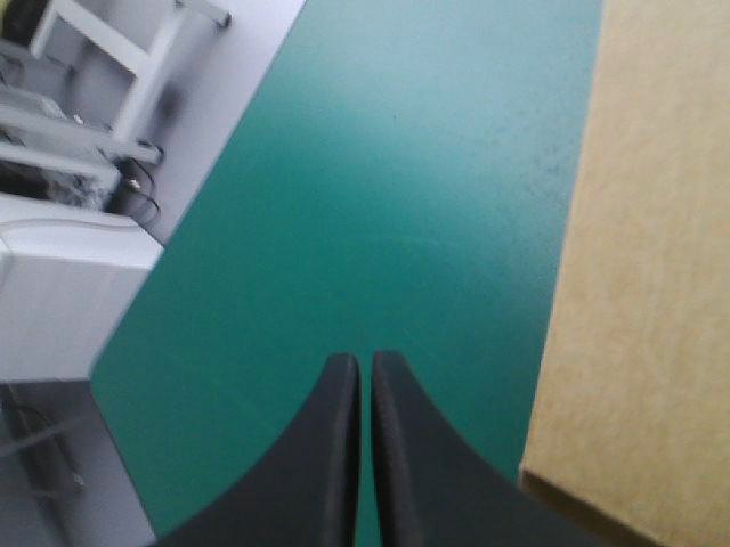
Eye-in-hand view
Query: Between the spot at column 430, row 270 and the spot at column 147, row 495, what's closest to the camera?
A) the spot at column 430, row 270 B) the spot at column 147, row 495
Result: A
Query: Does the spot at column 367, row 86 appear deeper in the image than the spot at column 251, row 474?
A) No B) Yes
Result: B
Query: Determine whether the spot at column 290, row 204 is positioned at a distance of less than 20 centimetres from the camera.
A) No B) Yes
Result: A
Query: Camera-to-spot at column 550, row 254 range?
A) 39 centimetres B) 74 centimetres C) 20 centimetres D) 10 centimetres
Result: A
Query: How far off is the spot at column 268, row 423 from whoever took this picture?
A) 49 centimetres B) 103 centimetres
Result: A
